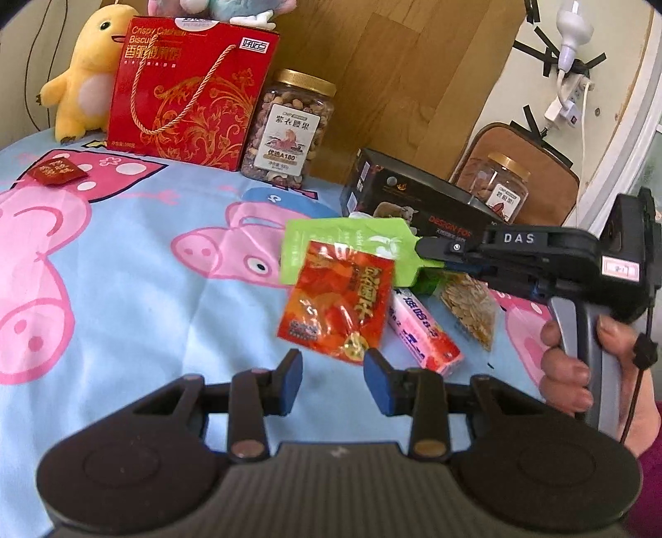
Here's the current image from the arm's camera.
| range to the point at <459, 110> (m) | 0.47 |
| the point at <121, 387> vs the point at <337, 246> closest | point at <121, 387> |
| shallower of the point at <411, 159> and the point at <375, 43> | point at <375, 43> |
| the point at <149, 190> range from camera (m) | 0.26 |
